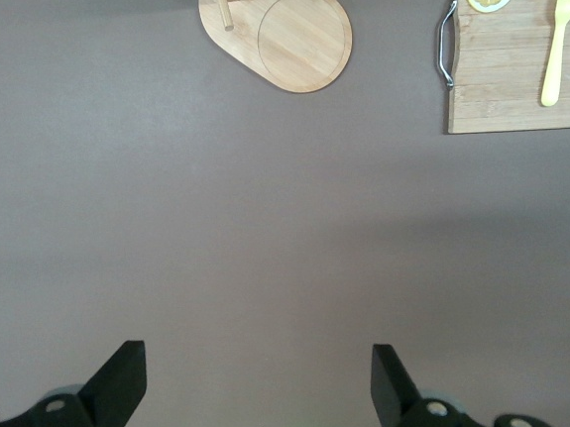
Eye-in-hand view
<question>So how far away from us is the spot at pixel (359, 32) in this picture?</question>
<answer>53 cm</answer>
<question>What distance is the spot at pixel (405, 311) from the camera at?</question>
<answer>62 cm</answer>
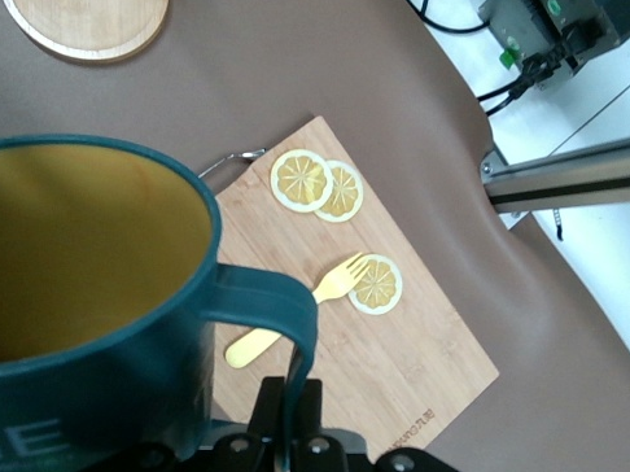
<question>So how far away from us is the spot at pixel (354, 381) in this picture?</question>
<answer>49 cm</answer>
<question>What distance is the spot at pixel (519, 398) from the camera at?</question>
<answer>55 cm</answer>
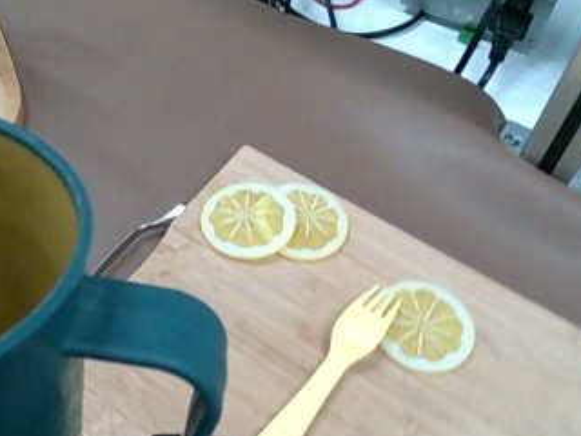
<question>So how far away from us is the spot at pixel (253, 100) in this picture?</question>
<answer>53 cm</answer>
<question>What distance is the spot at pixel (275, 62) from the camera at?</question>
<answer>56 cm</answer>
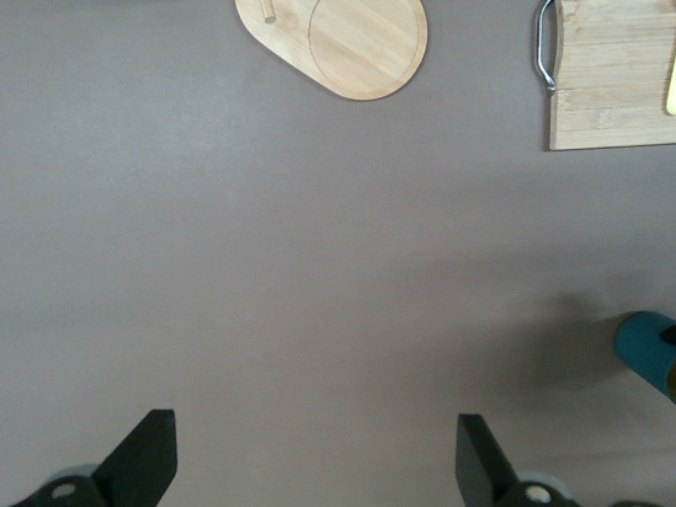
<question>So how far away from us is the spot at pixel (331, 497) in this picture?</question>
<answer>65 cm</answer>
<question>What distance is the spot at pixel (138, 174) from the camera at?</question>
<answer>56 cm</answer>
